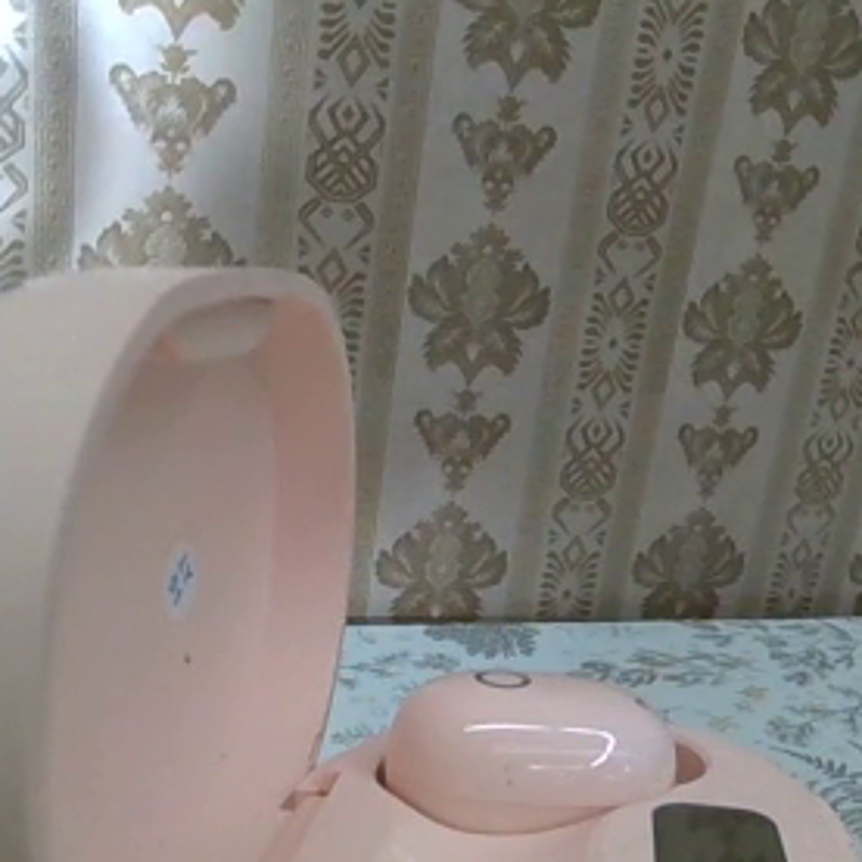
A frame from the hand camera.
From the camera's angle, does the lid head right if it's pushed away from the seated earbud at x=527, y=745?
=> no
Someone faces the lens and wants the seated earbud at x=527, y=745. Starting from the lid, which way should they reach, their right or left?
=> left
